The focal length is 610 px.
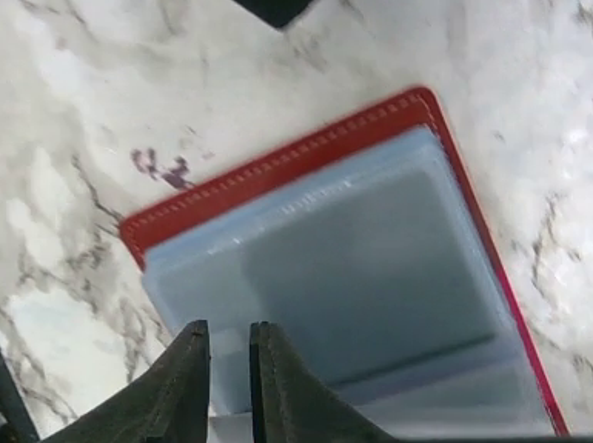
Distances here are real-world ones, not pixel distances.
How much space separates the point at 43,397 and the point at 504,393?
0.165 m

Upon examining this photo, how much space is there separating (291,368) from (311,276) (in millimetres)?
65

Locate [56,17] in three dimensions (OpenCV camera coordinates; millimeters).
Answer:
(-74, -63, 184)

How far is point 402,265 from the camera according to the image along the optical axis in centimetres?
16.8

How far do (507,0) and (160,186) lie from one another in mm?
112

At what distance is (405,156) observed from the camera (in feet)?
0.529

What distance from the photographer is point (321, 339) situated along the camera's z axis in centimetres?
17.7

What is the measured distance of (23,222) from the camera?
0.204 metres

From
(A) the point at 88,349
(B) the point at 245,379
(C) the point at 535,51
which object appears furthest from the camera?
(A) the point at 88,349

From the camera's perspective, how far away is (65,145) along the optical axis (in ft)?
0.636

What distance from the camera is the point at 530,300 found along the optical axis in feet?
0.588

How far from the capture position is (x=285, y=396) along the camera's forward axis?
9.4cm

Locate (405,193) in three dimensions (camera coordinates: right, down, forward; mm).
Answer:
(29, -7, 162)

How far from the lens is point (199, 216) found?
188 mm

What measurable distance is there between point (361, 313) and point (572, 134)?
74 millimetres

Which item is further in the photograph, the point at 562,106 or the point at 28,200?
the point at 28,200

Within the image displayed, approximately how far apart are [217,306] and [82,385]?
0.250 ft

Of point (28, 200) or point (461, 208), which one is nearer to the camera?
point (461, 208)

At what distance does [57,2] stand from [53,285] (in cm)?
9.4

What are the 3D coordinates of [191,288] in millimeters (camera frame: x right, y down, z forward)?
(-32, 20, 179)

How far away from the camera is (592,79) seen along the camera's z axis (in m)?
0.162

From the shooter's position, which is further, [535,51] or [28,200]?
[28,200]

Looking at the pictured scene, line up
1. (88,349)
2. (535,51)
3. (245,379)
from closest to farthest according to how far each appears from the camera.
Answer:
(535,51) → (245,379) → (88,349)
